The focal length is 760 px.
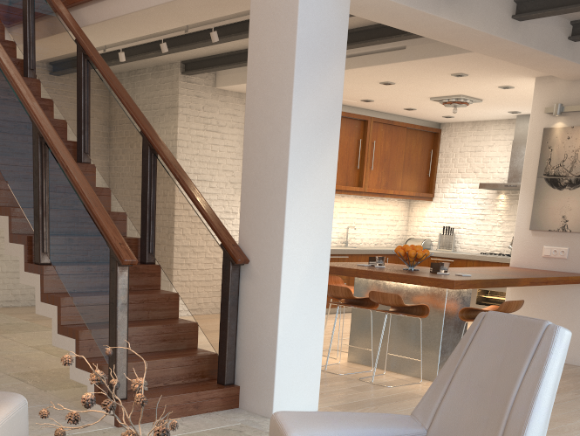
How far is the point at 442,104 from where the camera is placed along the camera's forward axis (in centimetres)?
1011

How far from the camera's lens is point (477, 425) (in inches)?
119

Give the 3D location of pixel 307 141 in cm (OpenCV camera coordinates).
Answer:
(10, -47, 509)

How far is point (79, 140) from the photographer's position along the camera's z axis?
21.9 feet

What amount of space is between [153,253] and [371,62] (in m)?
3.45

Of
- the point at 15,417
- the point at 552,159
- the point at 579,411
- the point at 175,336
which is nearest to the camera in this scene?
the point at 15,417

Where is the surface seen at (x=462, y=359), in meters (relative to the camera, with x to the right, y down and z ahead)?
(0.74, 0.59, 3.26)

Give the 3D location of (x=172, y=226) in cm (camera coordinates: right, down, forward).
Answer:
(-87, 6, 576)

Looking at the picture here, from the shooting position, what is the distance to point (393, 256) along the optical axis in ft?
38.5

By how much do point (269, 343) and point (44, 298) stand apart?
1611 millimetres

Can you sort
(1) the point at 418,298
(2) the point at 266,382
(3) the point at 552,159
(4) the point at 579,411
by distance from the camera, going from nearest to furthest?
(2) the point at 266,382 → (4) the point at 579,411 → (1) the point at 418,298 → (3) the point at 552,159

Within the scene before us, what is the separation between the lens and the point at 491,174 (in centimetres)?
1189

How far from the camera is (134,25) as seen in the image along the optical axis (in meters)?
7.10

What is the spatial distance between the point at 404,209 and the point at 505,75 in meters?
4.53

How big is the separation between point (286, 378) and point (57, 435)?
3145mm

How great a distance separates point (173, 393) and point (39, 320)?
14.5 feet

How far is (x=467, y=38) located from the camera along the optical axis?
658 centimetres

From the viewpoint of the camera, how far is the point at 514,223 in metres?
11.6

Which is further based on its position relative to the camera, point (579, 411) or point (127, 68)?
point (127, 68)

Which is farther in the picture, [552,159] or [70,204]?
[552,159]

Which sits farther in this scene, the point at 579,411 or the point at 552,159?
the point at 552,159

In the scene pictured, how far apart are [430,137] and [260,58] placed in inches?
302

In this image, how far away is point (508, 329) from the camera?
3152 millimetres
